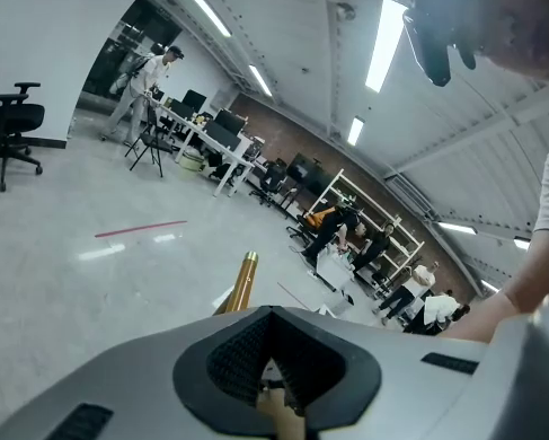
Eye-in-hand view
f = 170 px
Q1. In this image, is the point at column 276, row 116 over 8 meters away from the camera?
A1. no

Q2. 7.6 meters: is the point at column 403, row 230 farther than that from the camera?
A2. no

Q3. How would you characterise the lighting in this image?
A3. Bright overhead strip lighting.

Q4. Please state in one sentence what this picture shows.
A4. The picture shows a tilted, wide-angle view of a large indoor workspace with several people, desks and monitors, seen past a grey and black device in the foreground.

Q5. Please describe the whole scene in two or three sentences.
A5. A grey device with a dark, angular opening fills the bottom of the view, with a gold-coloured cylindrical object just beyond it and part of a person's arm at the right. Behind it is an open room with a pale, glossy floor, desks with monitors, office chairs and white shelving. One person stands near the desks at the upper left, while several others are gathered towards the right.

Q6. Verify: the point at column 371, row 217 has smaller depth from the camera than the point near column 242, row 276.
A6. no

